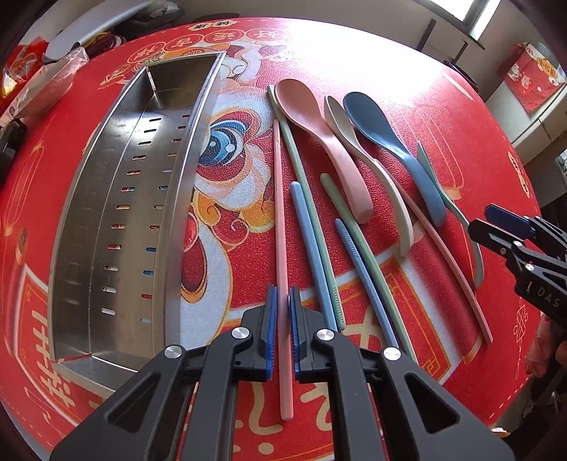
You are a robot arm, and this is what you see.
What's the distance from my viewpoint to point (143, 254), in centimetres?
12.7 cm
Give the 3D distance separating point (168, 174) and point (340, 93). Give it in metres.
0.195 m
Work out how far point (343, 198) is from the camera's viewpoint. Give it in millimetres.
154 mm
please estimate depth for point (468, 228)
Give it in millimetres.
131 mm
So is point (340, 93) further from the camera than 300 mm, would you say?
No
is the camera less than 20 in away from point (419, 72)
Yes
